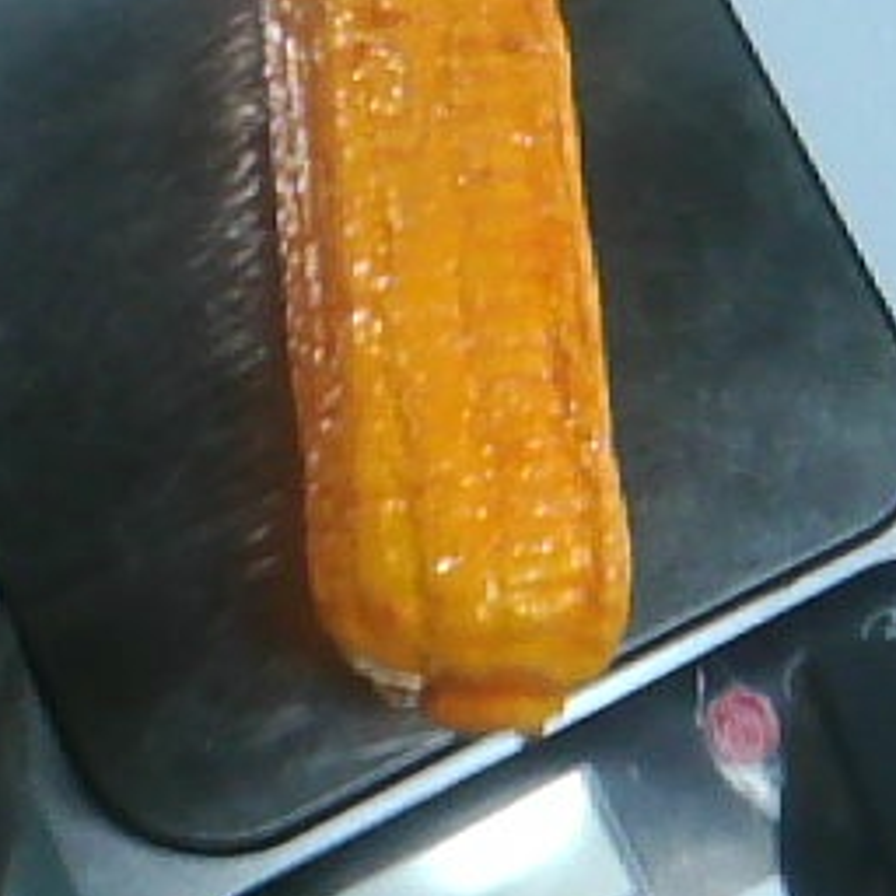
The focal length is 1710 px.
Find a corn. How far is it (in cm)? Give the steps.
Location: (442, 309)
Edges: (282, 236), (582, 206)
Apparent size = √((582 − 282)² + (236 − 206)²) = 301 px
True size ≈ 3.8 cm
Depth = focal length × true size / apparent size = 1710 × 3.8 / 301 = 21.6 cm
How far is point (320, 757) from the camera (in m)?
0.223
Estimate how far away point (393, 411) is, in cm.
19.8
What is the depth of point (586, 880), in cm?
24.1
